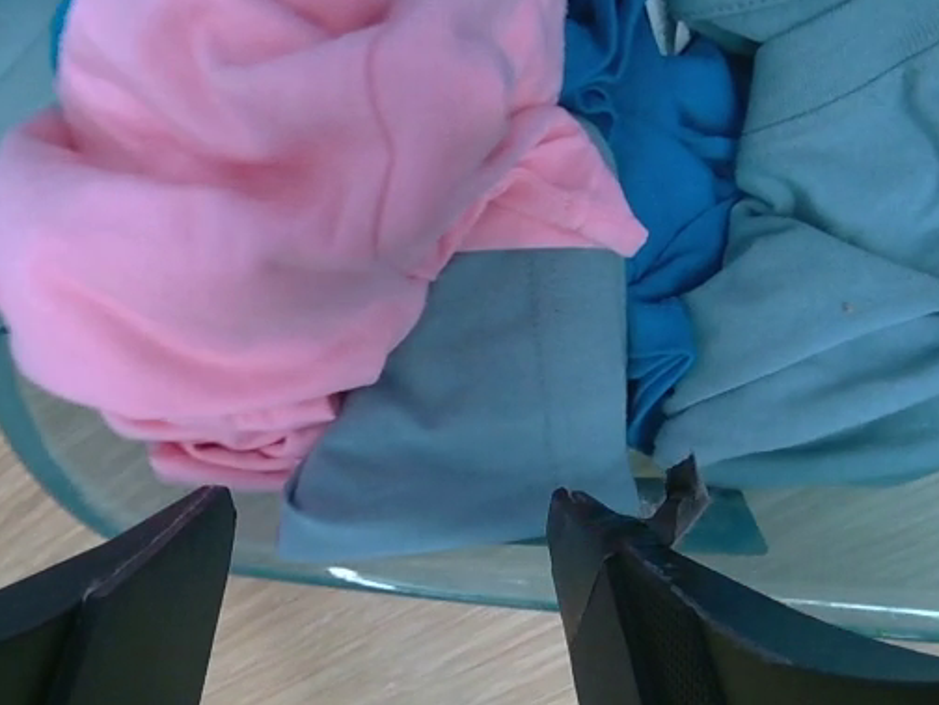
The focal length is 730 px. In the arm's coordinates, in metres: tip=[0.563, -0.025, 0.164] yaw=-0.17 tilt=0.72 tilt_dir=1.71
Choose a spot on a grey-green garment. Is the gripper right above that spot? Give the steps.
Grey-green garment: pixel (492, 403)
Where the gripper would land: (453, 439)
Gap right in the picture ≈ 0.011 m
Gap up in the picture ≈ 0.010 m
Picture right, in the arm's axes = (cos(yaw), sin(yaw)) = (cos(-0.17), sin(-0.17)) = (0.986, -0.169)
Picture up, in the arm's axes = (-sin(yaw), cos(yaw)) = (0.169, 0.986)
Move = gap right · picture right + gap up · picture up = 0.011 · (0.986, -0.169) + 0.010 · (0.169, 0.986) = (0.013, 0.008) m
Goal = tip + move = (0.563, -0.025) + (0.013, 0.008) = (0.576, -0.017) m
Distance to move = √(0.013² + 0.008²) = 0.015 m
Lined up (within 0.02 m)? 0.015 < 0.02, so yes
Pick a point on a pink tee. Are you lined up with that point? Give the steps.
Pink tee: pixel (269, 198)
Where the gripper would land: (453, 439)
Gap right in the picture ≈ -0.045 m
Gap up in the picture ≈ 0.066 m
Picture right, in the arm's axes = (cos(yaw), sin(yaw)) = (cos(-0.17), sin(-0.17)) = (0.986, -0.169)
Picture up, in the arm's axes = (-sin(yaw), cos(yaw)) = (0.169, 0.986)
Move = gap right · picture right + gap up · picture up = -0.045 · (0.986, -0.169) + 0.066 · (0.169, 0.986) = (-0.033, 0.073) m
Goal = tip + move = (0.563, -0.025) + (-0.033, 0.073) = (0.530, 0.048) m
Distance to move = √((-0.033)² + 0.073²) = 0.080 m
Lined up (within 0.02 m)? 0.080 ≥ 0.02, so no
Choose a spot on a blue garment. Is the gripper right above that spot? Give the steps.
Blue garment: pixel (679, 161)
Where the gripper would land: (453, 439)
Gap right in the picture ≈ 0.059 m
Gap up in the picture ≈ 0.077 m
Picture right, in the arm's axes = (cos(yaw), sin(yaw)) = (cos(-0.17), sin(-0.17)) = (0.986, -0.169)
Picture up, in the arm's axes = (-sin(yaw), cos(yaw)) = (0.169, 0.986)
Move = gap right · picture right + gap up · picture up = 0.059 · (0.986, -0.169) + 0.077 · (0.169, 0.986) = (0.071, 0.066) m
Goal = tip + move = (0.563, -0.025) + (0.071, 0.066) = (0.634, 0.041) m
Distance to move = √(0.071² + 0.066²) = 0.097 m
Lined up (within 0.02 m)? 0.097 ≥ 0.02, so no
